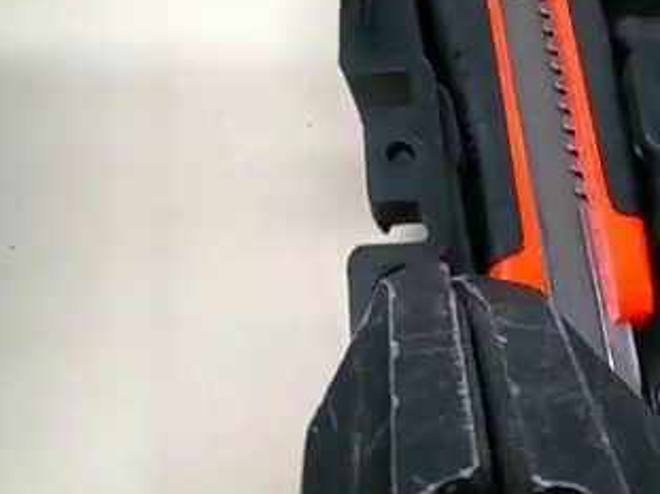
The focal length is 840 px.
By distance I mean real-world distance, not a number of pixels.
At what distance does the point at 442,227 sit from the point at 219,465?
0.060 m

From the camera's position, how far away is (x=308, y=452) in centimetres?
7.1

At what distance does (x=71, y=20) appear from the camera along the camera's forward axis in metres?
0.204

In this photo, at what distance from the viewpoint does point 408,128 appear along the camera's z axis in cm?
14.9

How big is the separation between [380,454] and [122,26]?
0.162 metres

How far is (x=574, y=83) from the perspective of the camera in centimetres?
15.4

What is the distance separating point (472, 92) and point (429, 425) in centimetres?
9.8

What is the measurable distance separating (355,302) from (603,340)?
0.136 ft

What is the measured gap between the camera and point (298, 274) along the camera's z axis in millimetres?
171

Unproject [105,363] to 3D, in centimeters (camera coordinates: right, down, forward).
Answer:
(-4.3, 2.3, 16.6)

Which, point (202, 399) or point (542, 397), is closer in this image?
point (542, 397)

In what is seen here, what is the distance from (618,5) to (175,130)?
9.9 centimetres

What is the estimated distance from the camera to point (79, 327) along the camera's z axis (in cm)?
17.0

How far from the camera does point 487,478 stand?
0.208 ft

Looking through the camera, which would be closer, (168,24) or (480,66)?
(480,66)

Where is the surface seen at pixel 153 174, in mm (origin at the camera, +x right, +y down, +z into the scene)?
(-37, -15, 184)

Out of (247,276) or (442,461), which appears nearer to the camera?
(442,461)

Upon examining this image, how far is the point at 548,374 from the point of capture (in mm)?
71

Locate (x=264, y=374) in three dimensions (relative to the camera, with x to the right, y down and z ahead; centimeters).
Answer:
(-1.2, 2.4, 16.2)

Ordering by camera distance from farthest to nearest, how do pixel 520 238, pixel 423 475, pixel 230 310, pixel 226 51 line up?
1. pixel 226 51
2. pixel 230 310
3. pixel 520 238
4. pixel 423 475

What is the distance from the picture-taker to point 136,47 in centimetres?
20.0

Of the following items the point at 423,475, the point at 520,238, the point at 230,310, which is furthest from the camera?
the point at 230,310

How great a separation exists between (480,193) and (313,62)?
0.215 ft
